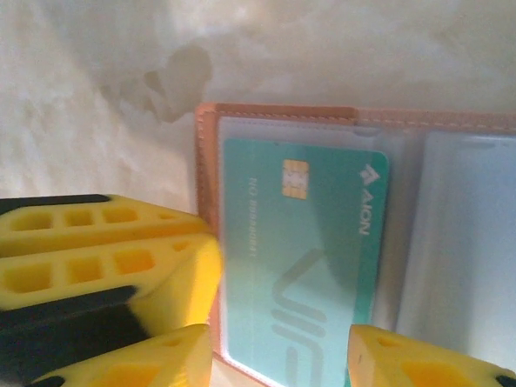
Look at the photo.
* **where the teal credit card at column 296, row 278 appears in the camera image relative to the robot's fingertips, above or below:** above
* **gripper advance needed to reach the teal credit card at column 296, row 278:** 0.02 m
